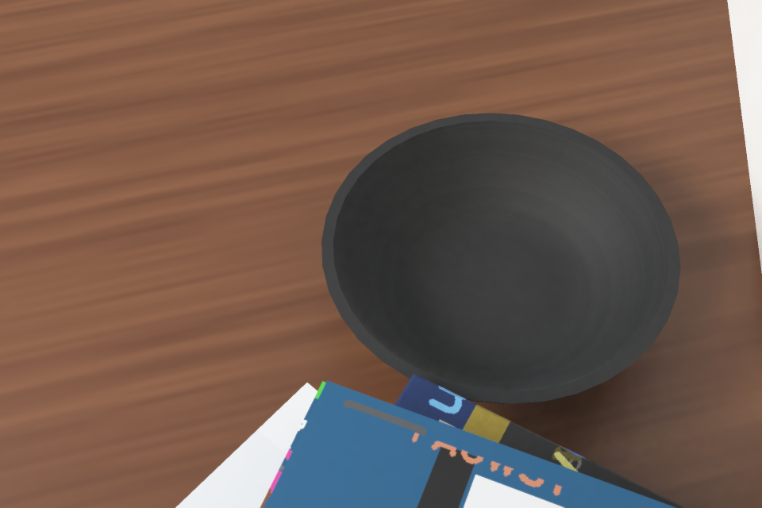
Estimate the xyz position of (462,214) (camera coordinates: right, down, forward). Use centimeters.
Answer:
(2.3, -1.1, 26.3)

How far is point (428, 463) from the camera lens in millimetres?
161

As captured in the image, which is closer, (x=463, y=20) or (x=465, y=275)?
(x=465, y=275)

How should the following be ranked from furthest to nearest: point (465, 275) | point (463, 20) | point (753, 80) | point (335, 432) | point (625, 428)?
point (463, 20) > point (753, 80) > point (465, 275) > point (625, 428) > point (335, 432)

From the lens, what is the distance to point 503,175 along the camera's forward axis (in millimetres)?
262

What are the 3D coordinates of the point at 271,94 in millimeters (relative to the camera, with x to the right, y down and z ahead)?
(-36, -52, 299)

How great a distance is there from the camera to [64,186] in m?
0.278

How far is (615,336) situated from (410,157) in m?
0.074

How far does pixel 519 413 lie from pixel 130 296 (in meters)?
0.111

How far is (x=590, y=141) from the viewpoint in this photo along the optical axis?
25.2 centimetres

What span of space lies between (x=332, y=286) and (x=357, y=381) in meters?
0.029

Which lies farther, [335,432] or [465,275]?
[465,275]

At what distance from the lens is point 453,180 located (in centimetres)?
26.2

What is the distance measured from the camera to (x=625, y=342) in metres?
0.222

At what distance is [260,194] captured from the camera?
0.902ft

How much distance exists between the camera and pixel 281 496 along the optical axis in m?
0.159

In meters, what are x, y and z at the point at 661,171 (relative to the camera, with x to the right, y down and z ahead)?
(0.085, -0.025, 0.277)

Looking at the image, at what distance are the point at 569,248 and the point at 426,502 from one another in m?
0.116

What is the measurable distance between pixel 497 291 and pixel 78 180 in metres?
0.132

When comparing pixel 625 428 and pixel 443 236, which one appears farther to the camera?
pixel 443 236

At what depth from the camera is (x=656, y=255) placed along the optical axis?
23.4 centimetres

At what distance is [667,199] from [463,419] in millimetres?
111

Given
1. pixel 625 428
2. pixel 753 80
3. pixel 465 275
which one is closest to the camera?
pixel 625 428
